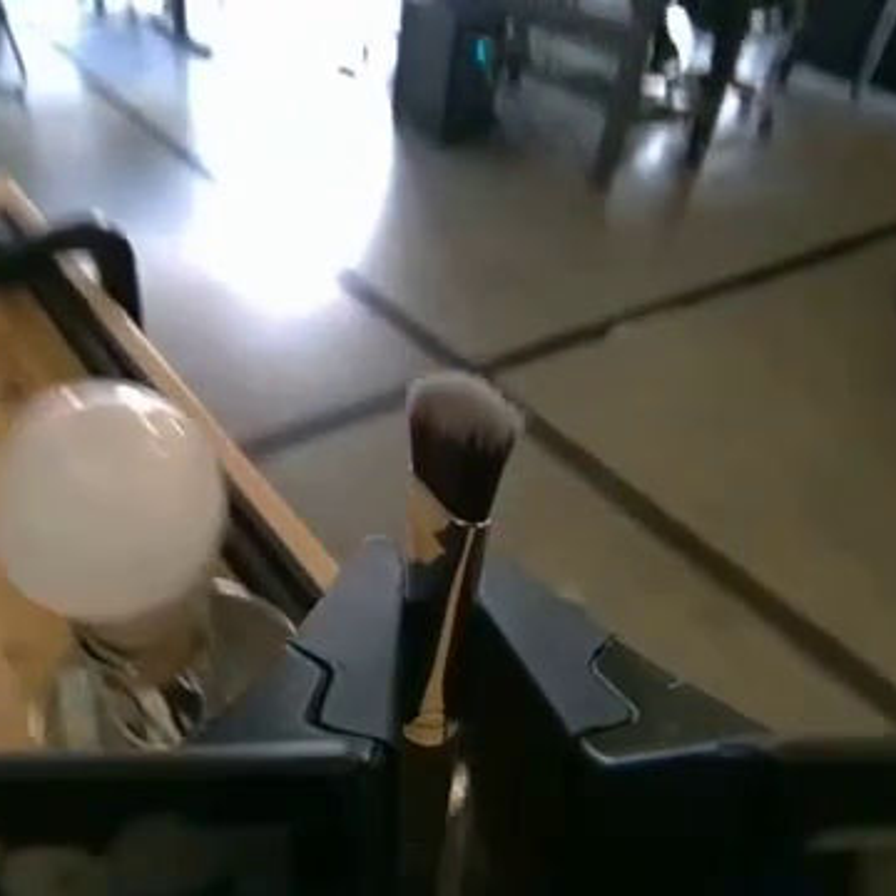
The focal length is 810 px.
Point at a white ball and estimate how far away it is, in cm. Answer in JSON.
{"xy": [103, 484], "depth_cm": 19.0}
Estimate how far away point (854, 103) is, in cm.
419.9
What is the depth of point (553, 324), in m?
2.227
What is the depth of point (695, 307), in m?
2.380
